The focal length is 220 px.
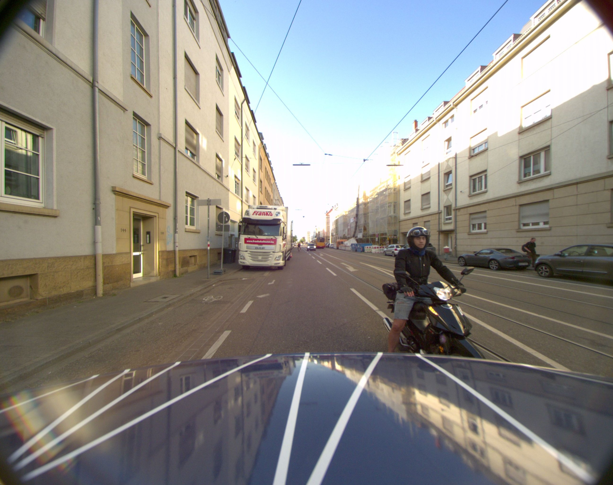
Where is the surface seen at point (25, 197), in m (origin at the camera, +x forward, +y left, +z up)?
(4.68, 6.12, 1.03)

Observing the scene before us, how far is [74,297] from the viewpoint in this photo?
16.5 ft

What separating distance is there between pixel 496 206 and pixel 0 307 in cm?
2341

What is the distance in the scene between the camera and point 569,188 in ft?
38.3

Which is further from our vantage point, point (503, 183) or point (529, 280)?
point (503, 183)

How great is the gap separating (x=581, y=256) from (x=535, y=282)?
173 centimetres

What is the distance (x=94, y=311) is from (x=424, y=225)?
90.7 ft

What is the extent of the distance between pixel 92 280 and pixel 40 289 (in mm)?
1013

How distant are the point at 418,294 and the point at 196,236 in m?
11.1

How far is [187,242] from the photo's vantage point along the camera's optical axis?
10.2m

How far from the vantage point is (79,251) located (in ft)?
17.0

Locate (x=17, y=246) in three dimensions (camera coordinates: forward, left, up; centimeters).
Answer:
(405, 545, -3)

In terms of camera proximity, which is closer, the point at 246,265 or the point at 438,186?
the point at 246,265

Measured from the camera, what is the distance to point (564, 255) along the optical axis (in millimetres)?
8952

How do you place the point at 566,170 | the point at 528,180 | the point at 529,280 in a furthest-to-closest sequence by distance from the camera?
the point at 528,180
the point at 566,170
the point at 529,280

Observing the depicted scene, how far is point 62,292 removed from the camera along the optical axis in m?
4.78

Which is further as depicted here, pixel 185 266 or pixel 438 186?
pixel 438 186

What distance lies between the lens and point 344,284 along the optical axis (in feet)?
28.1

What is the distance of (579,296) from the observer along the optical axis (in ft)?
21.5

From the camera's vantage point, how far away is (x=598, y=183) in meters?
10.5

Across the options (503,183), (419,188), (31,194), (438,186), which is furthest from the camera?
(419,188)

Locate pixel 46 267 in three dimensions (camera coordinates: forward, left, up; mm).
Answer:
(4472, 5417, -464)

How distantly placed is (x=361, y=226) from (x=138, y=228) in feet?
131
